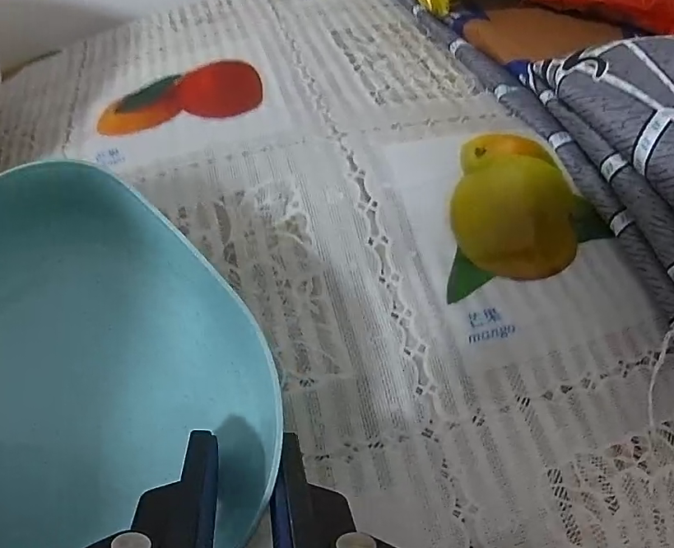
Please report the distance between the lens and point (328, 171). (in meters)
0.194 m.

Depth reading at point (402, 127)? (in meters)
0.207 m.

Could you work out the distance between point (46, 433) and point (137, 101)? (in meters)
0.173 m.

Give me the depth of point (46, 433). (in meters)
0.129 m.

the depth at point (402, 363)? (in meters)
0.151 m.

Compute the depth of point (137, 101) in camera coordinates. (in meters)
0.233 m.

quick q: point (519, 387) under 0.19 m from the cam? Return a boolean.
True

